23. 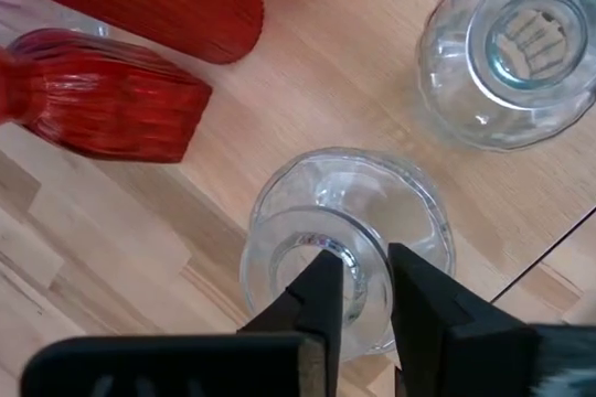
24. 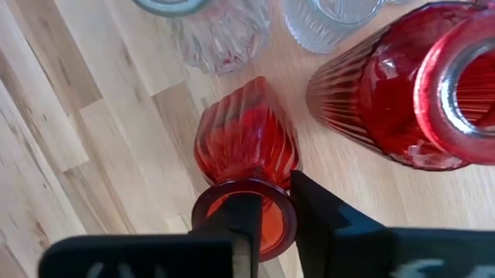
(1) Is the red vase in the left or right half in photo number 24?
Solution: right
